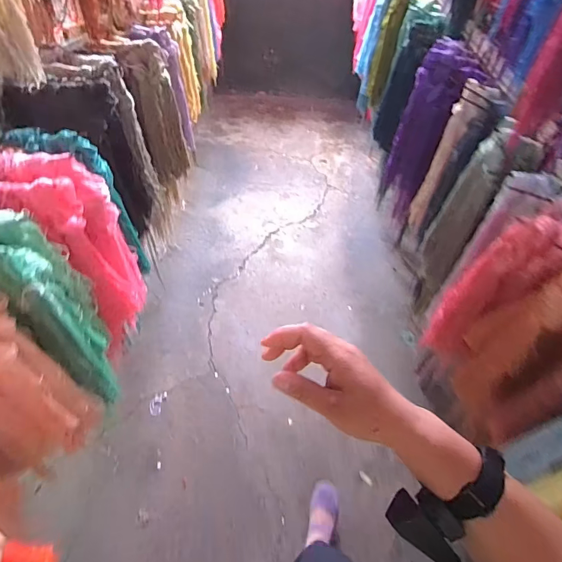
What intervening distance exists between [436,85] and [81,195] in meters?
1.18

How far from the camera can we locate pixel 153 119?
1.43 metres

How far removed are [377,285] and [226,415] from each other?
99.9cm

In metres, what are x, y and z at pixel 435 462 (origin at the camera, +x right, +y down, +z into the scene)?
(0.133, 0.157, 0.336)

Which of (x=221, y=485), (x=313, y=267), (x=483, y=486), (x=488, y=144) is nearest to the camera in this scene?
(x=483, y=486)

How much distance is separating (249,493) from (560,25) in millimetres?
1550

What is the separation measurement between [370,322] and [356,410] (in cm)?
168.5

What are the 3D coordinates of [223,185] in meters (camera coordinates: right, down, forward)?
(-0.366, -0.612, 2.485)

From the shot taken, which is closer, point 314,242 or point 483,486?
point 483,486

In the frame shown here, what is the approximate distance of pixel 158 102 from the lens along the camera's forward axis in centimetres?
140.7

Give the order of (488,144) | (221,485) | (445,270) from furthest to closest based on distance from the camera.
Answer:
(221,485)
(445,270)
(488,144)

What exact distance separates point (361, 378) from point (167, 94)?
1.38 m

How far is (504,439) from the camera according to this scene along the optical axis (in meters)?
0.97

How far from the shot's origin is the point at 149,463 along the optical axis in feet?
4.60

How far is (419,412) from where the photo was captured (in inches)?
13.76

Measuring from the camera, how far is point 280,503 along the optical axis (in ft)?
4.40

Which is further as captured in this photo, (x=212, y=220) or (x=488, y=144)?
(x=212, y=220)

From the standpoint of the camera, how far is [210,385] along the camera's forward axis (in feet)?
5.19

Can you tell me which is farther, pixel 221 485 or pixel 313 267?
pixel 313 267

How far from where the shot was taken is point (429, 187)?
1.44 meters

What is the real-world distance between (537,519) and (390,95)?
5.770 feet

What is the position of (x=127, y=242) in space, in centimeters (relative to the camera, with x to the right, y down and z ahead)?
(-42.1, -10.7, 107.0)

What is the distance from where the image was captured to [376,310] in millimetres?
1985
